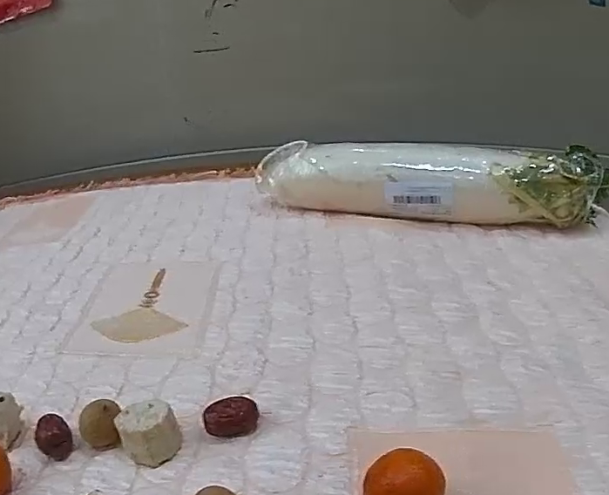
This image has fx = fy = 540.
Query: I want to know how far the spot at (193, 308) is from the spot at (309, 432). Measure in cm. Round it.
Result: The segment joining the spot at (193, 308) and the spot at (309, 432) has a length of 16 cm.
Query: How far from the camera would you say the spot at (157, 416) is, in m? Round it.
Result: The z-distance from the camera to the spot at (157, 416) is 0.25 m.
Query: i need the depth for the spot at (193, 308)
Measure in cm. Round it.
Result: The distance from the camera to the spot at (193, 308) is 38 cm.
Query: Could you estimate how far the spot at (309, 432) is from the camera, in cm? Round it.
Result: The spot at (309, 432) lies at roughly 26 cm from the camera.
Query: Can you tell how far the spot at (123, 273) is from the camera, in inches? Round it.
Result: Seen from the camera, the spot at (123, 273) lies at a depth of 18 in.
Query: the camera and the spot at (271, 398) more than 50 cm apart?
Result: no
